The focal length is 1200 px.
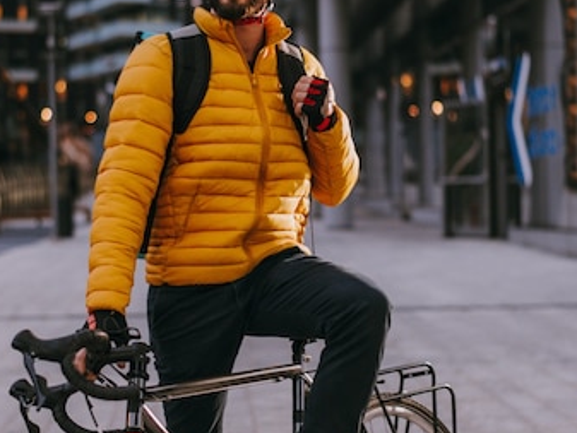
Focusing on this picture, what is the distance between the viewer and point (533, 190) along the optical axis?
22.1 metres

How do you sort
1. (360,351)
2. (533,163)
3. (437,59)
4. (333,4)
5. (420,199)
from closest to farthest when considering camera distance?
(360,351) → (533,163) → (333,4) → (437,59) → (420,199)

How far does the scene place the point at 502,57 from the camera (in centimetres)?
2418

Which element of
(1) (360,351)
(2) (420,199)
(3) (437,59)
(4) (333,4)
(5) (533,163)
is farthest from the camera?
(2) (420,199)

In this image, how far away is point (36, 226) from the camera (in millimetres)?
35750

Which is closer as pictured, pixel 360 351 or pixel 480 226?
pixel 360 351

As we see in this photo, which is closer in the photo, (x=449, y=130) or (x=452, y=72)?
(x=449, y=130)

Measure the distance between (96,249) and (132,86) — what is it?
443 mm

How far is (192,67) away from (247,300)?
2.02ft

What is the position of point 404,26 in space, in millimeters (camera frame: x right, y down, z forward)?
(3679, -6014, 37924)

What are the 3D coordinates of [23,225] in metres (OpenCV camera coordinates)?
(-8.41, 0.27, 37.59)

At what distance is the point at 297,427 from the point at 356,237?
2287 centimetres

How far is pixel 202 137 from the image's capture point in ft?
9.85

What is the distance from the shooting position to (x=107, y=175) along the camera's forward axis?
9.40 feet

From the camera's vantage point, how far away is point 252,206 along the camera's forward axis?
3.06 meters

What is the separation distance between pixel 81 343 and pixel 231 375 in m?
0.45

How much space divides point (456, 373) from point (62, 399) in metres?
6.12

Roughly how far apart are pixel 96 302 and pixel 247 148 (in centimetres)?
61

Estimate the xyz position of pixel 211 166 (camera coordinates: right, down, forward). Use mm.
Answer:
(-194, -125, 3003)

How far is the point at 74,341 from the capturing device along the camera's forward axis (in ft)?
8.24

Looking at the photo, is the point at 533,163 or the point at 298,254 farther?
the point at 533,163

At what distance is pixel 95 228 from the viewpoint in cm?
281

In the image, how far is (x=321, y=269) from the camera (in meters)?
2.95
